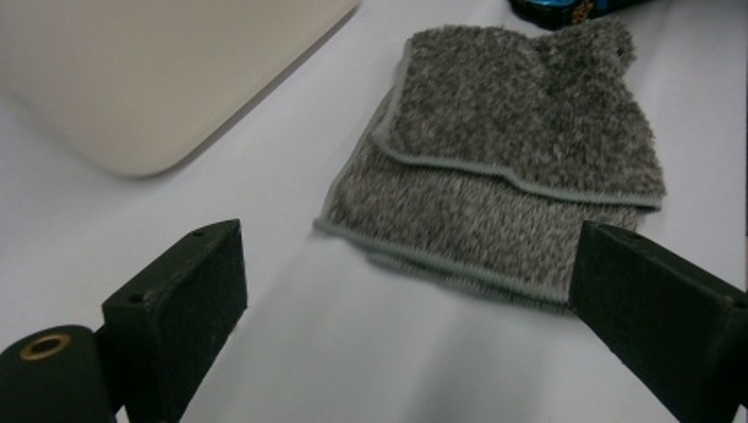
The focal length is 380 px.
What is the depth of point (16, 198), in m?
0.228
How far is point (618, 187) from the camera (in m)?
0.187
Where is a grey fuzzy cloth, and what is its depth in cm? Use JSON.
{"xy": [443, 198], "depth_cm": 18.7}
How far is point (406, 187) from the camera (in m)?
0.197
